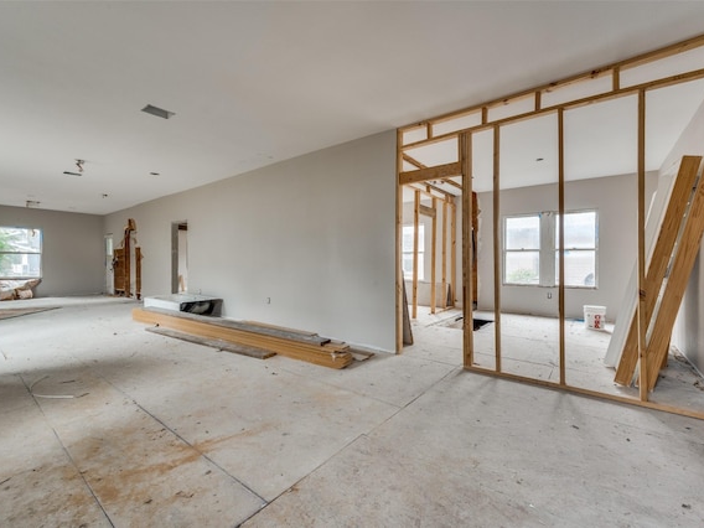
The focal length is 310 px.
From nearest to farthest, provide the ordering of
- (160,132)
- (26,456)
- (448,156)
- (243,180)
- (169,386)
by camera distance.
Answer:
(26,456) → (169,386) → (160,132) → (448,156) → (243,180)

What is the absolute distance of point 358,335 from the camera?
4.38 meters

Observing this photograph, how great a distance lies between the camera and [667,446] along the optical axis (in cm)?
196

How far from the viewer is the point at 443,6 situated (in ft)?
6.79

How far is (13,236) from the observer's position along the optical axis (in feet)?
32.5

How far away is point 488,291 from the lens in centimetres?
723

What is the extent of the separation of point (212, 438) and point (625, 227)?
24.2 ft

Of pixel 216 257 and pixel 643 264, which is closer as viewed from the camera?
pixel 643 264

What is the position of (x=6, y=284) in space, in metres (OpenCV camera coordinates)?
(-10.33, 0.61, 9.63)

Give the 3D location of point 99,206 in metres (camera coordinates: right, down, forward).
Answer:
(-7.80, -1.78, 9.88)

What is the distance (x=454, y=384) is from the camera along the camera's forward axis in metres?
3.03

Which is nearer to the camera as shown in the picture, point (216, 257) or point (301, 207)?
point (301, 207)

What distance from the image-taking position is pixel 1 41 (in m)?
2.48

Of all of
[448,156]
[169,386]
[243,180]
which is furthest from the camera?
[243,180]

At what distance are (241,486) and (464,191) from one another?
3.28m

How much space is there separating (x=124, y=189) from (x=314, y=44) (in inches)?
287

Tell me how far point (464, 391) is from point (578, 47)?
3.05 metres

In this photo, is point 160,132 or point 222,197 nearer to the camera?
point 160,132

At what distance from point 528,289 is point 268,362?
19.2 feet

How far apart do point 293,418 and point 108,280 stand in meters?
12.3

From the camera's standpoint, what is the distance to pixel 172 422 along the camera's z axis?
2383 mm

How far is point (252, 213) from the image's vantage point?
598cm

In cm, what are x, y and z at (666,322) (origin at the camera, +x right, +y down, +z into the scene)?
(275, 52, 265)
